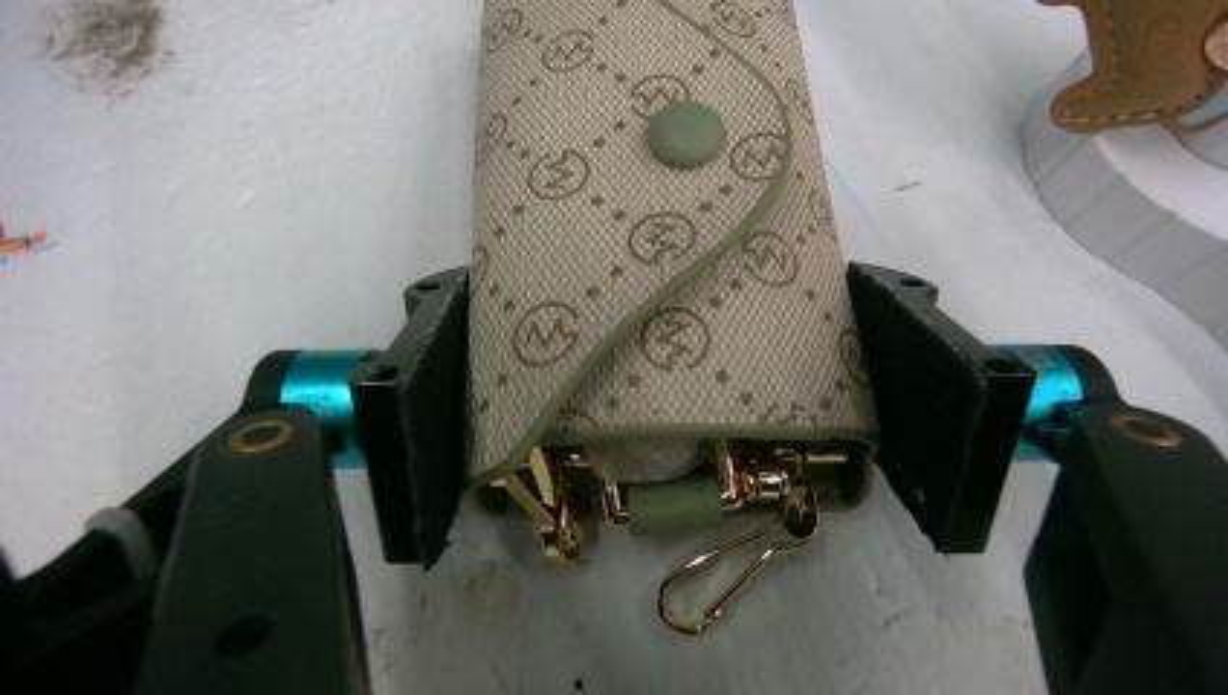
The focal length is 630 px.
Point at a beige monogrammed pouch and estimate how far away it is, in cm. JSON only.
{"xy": [661, 328], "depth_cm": 7.2}
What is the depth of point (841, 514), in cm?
9.7
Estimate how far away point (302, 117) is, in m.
0.131
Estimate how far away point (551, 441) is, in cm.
7.0
